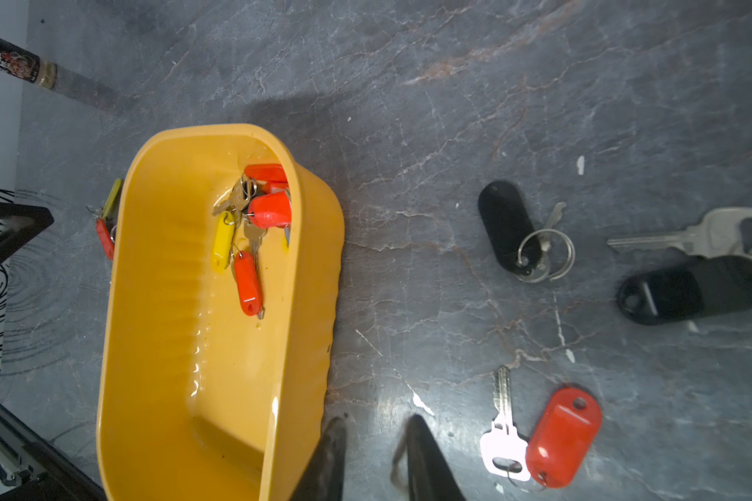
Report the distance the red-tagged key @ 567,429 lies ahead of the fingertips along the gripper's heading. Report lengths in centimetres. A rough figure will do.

Something like 3 centimetres.

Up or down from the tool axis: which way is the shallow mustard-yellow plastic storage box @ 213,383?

It's down in the gripper's frame.

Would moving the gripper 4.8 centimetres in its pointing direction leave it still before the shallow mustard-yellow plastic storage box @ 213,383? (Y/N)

Y

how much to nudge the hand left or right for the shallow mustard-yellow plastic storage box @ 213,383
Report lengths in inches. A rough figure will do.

Approximately 6 inches left.

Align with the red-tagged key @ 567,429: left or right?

The answer is right.

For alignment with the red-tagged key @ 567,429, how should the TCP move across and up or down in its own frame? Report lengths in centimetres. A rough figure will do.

Go 9 centimetres right and 5 centimetres down.

